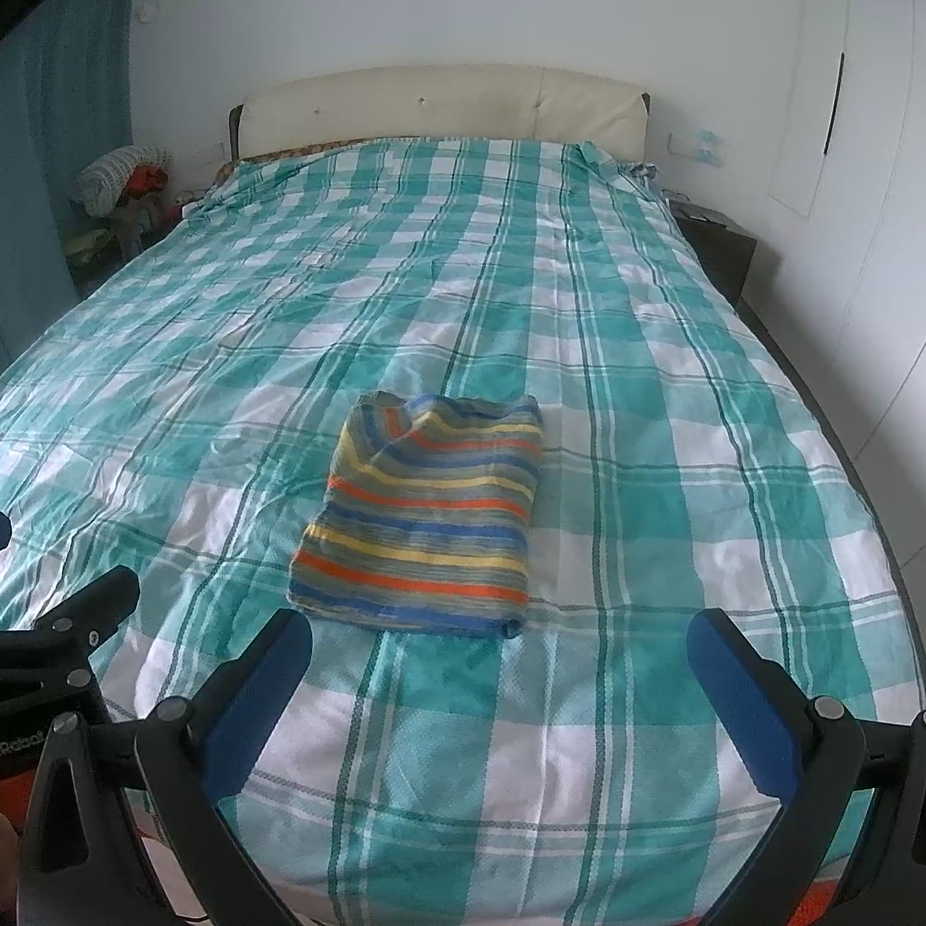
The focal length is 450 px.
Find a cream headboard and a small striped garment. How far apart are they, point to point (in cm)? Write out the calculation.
Cream headboard: pixel (511, 102), depth ≈ 112.1 cm
Small striped garment: pixel (415, 539), depth ≈ 33.9 cm
Difference across the image ≈ 136.6 cm
Depth difference = 112.1 - 33.9 = 78.2 cm
Straight-line distance = sqrt(difference across the image^2 + depth difference^2) = sqrt(136.6^2 + 78.2^2) = 157.4 cm
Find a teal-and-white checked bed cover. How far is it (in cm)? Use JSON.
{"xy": [555, 774], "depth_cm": 24.3}
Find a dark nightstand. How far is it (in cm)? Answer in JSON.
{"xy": [724, 249], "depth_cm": 128.9}
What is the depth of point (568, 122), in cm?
115.6
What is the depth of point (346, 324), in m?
0.600
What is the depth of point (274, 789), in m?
0.218
